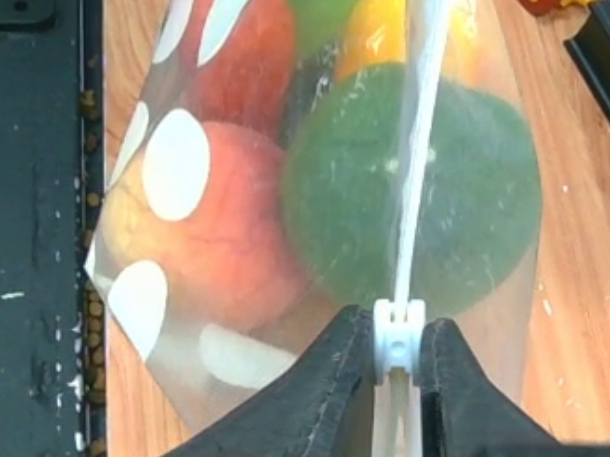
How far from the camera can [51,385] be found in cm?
35.8

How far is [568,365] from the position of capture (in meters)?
0.38

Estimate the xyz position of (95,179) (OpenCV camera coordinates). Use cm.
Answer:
(-9.7, -2.3, 39.8)

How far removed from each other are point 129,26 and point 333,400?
36.8 cm

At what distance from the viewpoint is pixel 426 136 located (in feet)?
0.47

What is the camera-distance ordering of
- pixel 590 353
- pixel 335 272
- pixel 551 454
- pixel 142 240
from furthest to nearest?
1. pixel 590 353
2. pixel 142 240
3. pixel 335 272
4. pixel 551 454

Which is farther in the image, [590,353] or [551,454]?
[590,353]

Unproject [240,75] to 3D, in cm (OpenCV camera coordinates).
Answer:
(-1.5, -3.7, 19.8)

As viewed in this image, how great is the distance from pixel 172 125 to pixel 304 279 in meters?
0.06

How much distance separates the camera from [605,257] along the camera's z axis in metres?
0.41

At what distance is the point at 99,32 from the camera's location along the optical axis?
0.43 meters

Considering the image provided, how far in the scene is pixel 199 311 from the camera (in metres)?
0.20

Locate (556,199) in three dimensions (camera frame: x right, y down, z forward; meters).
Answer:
(0.136, -0.016, 0.417)

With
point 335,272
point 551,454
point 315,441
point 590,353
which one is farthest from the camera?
point 590,353

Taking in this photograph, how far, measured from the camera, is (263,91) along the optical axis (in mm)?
192

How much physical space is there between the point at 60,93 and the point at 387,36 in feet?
0.92

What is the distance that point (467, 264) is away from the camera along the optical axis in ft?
0.55

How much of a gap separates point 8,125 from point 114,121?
0.154 ft

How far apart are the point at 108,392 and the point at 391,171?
24.1cm

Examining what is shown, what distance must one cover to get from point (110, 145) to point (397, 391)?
0.29 m

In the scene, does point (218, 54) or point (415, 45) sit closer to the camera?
point (415, 45)

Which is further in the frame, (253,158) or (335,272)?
(253,158)

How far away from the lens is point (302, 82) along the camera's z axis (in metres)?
0.18
